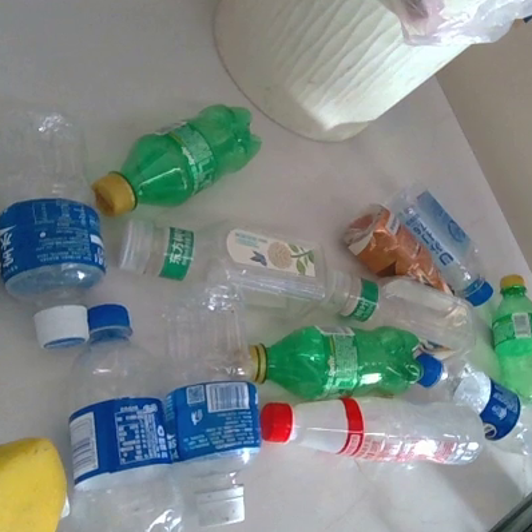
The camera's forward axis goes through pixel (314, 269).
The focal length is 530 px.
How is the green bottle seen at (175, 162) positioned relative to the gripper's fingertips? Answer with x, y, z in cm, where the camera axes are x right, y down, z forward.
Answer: (-10.9, -11.8, 31.3)
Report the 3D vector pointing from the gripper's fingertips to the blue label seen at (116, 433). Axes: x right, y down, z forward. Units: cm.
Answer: (-11.7, 6.1, 21.1)
